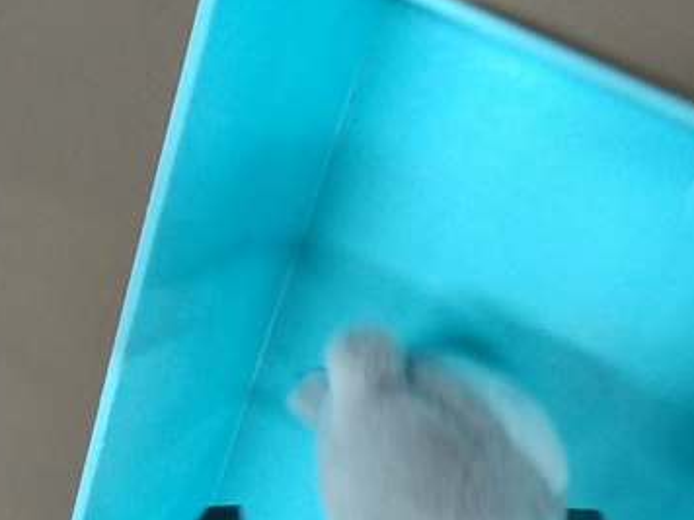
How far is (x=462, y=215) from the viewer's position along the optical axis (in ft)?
0.93

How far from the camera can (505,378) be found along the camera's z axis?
297 millimetres

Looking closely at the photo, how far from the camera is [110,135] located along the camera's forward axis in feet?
1.08

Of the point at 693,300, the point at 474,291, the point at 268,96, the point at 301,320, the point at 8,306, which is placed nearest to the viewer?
the point at 268,96

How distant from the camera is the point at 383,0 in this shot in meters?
0.27

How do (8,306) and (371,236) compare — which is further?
(8,306)

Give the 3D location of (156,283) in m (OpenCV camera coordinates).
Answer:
(-0.054, 0.007, 0.226)

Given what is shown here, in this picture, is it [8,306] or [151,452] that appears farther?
[8,306]

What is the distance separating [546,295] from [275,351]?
120 millimetres

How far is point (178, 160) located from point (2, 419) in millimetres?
258

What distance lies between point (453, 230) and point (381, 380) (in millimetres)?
75

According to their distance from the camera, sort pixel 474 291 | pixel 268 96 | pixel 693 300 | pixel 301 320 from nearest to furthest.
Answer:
1. pixel 268 96
2. pixel 693 300
3. pixel 474 291
4. pixel 301 320

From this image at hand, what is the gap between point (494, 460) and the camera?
8.43 inches

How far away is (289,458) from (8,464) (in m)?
0.16

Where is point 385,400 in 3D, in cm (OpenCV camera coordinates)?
(1.2, 4.3, 23.3)

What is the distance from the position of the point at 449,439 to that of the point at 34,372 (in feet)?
0.81

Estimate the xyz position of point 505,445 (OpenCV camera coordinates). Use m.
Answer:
(0.047, 0.055, 0.219)

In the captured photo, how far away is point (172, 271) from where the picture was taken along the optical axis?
0.23 m

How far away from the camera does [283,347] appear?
12.95 inches

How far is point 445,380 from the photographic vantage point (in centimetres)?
24.0

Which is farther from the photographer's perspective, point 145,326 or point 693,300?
point 693,300

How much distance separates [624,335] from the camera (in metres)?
0.28

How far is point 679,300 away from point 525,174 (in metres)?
0.07
